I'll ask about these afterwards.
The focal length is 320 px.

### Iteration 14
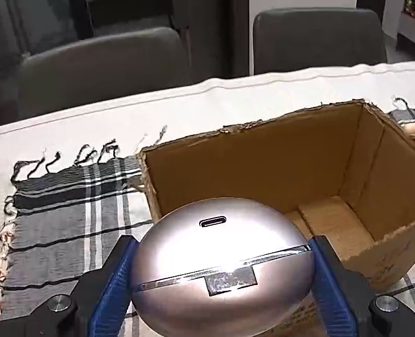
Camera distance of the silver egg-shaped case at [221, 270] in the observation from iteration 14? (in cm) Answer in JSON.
{"result_cm": 9.1}
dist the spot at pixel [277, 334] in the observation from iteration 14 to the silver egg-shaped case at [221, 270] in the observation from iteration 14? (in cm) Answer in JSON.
{"result_cm": 20.8}

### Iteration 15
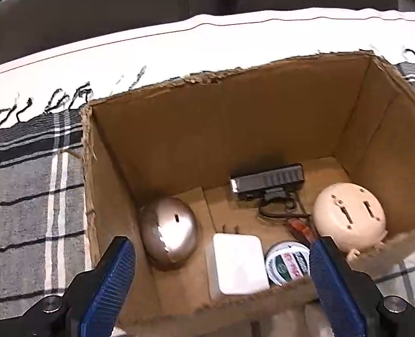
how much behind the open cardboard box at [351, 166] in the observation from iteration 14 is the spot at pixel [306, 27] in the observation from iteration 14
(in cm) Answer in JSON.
{"result_cm": 32.2}
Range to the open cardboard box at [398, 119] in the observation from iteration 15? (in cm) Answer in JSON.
{"result_cm": 22.4}
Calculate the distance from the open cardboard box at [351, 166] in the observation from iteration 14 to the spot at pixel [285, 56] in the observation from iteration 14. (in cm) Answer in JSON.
{"result_cm": 41.8}
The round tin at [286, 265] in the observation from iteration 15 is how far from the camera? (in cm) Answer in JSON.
{"result_cm": 26.1}
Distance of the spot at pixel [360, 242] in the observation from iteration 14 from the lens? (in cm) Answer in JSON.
{"result_cm": 33.5}
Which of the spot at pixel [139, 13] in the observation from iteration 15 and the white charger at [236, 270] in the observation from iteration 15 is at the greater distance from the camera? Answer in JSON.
{"result": "spot at pixel [139, 13] in the observation from iteration 15"}
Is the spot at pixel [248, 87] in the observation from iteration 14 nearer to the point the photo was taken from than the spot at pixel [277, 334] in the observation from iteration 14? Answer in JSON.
{"result": false}
